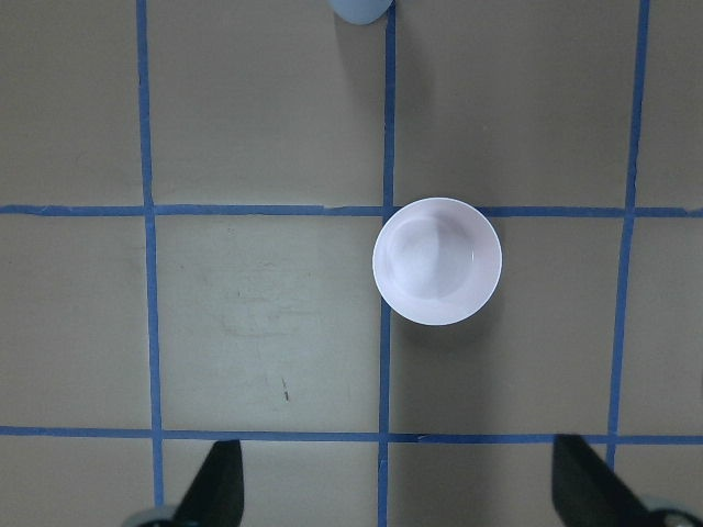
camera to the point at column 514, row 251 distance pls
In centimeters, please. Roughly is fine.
51

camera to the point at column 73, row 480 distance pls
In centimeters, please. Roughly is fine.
54

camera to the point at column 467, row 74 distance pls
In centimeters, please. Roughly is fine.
48

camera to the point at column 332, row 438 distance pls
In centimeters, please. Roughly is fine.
53

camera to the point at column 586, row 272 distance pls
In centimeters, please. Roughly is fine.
51

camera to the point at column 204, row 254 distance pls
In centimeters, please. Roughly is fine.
51

